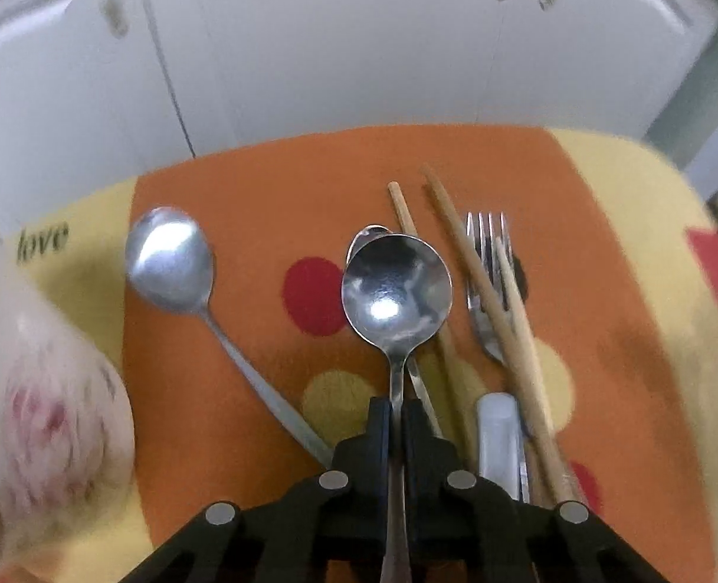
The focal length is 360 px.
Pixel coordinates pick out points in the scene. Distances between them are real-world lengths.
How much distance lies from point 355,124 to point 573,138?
1.193 ft

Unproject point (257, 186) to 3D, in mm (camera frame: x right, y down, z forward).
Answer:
(-52, -54, 177)

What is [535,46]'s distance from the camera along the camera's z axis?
0.40m

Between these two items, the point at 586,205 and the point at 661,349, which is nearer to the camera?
the point at 661,349

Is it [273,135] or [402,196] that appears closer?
[402,196]

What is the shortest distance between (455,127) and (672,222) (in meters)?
0.17

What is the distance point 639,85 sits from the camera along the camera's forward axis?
1.498ft

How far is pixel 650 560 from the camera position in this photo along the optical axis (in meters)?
0.09

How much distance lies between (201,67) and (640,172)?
1.565 feet

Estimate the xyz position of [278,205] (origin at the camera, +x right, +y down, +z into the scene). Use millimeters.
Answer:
(-39, -42, 171)

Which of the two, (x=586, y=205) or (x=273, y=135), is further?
(x=273, y=135)

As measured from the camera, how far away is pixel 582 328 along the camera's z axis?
0.479 feet

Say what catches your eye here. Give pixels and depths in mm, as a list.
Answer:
- orange mat (279,203): 171 mm
- steel spoon (396,298): 127 mm

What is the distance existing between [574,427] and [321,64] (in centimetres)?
47.1

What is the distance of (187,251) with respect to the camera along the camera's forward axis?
14.3 centimetres

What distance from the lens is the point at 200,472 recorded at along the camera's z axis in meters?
0.12

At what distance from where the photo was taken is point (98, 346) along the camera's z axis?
0.14 meters

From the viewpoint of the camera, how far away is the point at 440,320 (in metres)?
0.13
